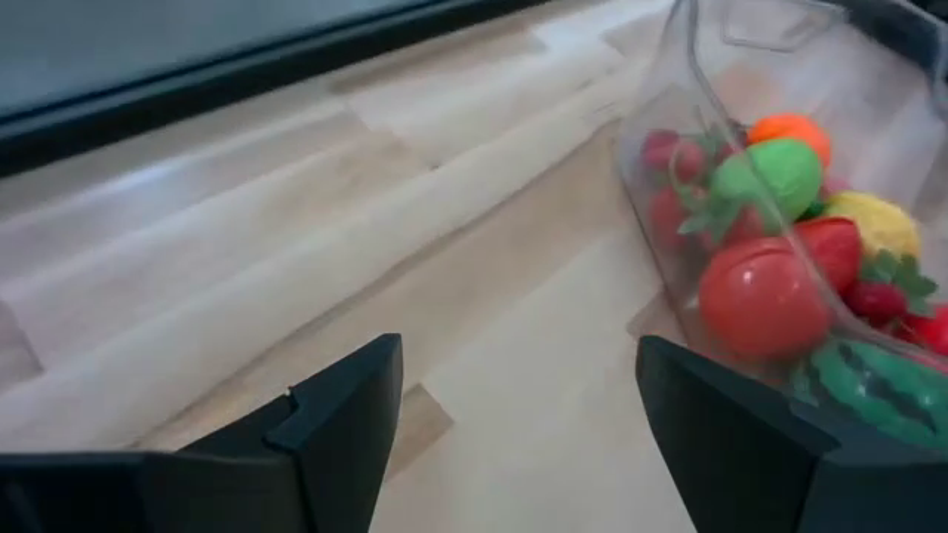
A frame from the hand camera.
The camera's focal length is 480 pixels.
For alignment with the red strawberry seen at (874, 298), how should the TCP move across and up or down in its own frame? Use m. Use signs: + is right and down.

+0.180, +0.035

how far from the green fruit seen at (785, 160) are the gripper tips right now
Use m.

0.234

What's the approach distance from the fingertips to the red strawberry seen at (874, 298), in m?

0.114

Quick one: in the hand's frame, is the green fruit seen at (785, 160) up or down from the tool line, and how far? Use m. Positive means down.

-0.024

